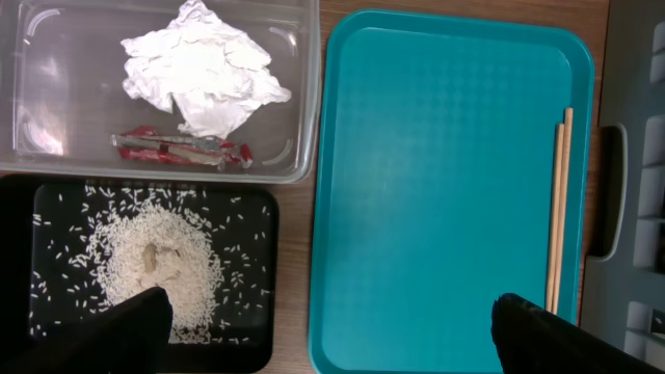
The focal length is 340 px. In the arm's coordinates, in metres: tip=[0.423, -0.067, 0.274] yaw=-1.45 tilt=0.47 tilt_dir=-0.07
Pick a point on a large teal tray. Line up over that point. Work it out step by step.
Large teal tray: pixel (451, 88)
Spot straight below the gripper: (308, 219)
Offset right in the image ≈ 0.160 m
Offset up in the image ≈ 0.148 m
Image right, in the arm's axes = (cos(yaw), sin(yaw)) = (cos(-1.45), sin(-1.45)) = (0.121, -0.993)
Image up, in the arm's axes = (-sin(yaw), cos(yaw)) = (0.993, 0.121)
Move = offset right * image right + offset up * image up = 0.160 * (0.121, -0.993) + 0.148 * (0.993, 0.121) = (0.166, -0.141) m
New position = tip + move = (0.423, -0.067) + (0.166, -0.141) = (0.589, -0.208) m
Distance to move = sqrt(0.166^2 + (-0.141)^2) = 0.218 m
Lined up before the move (within 0.02 m)? 0.218 >= 0.02, so no
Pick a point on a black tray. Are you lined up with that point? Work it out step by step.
Black tray: pixel (33, 191)
Spot straight below the gripper: (308, 219)
Offset right in the image ≈ -0.286 m
Offset up in the image ≈ 0.029 m
Image right, in the arm's axes = (cos(yaw), sin(yaw)) = (cos(-1.45), sin(-1.45)) = (0.121, -0.993)
Image up, in the arm's axes = (-sin(yaw), cos(yaw)) = (0.993, 0.121)
Move = offset right * image right + offset up * image up = -0.286 * (0.121, -0.993) + 0.029 * (0.993, 0.121) = (-0.006, 0.288) m
New position = tip + move = (0.423, -0.067) + (-0.006, 0.288) = (0.417, 0.221) m
Distance to move = sqrt((-0.006)^2 + 0.288^2) = 0.288 m
Lined up (within 0.02 m)? 0.288 >= 0.02, so no
